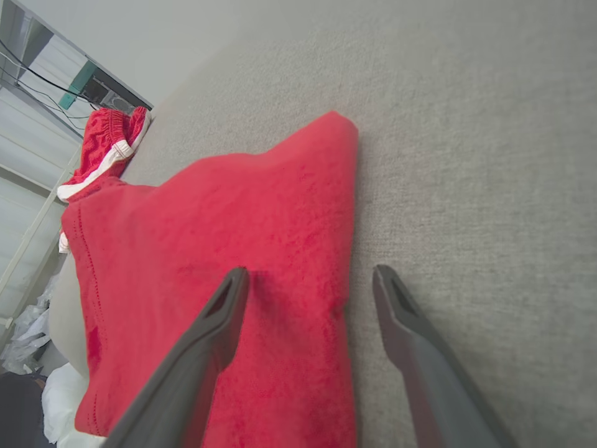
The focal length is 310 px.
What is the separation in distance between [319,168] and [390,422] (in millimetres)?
84

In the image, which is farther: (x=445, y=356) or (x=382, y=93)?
(x=382, y=93)

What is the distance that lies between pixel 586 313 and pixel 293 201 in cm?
8.8

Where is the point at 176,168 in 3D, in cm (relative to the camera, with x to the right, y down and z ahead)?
(-10.3, -4.6, 26.7)

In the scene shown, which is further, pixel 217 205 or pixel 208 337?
pixel 217 205

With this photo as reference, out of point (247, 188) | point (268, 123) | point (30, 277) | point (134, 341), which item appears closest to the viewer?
point (247, 188)

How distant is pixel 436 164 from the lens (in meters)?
0.10

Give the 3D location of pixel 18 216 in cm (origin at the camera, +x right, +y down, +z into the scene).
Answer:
(-196.8, -5.5, 217.2)

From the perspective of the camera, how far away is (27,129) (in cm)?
230.7

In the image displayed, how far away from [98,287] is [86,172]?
32.3cm

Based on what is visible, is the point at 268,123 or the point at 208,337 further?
the point at 268,123

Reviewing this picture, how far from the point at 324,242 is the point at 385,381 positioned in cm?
4.7

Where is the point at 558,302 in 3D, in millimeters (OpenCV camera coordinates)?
(59, 18, 66)

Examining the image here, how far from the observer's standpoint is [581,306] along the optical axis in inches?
2.48

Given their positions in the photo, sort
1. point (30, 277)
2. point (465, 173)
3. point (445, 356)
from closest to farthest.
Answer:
point (445, 356)
point (465, 173)
point (30, 277)

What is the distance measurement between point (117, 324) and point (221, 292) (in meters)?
0.13

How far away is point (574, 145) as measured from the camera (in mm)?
75

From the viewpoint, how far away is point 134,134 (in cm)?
43.9

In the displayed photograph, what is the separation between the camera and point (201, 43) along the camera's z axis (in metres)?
0.83

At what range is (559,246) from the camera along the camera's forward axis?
6.9 centimetres

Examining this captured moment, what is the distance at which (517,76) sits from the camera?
3.72 inches

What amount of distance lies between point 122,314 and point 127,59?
1053mm

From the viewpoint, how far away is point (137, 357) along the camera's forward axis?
0.15m
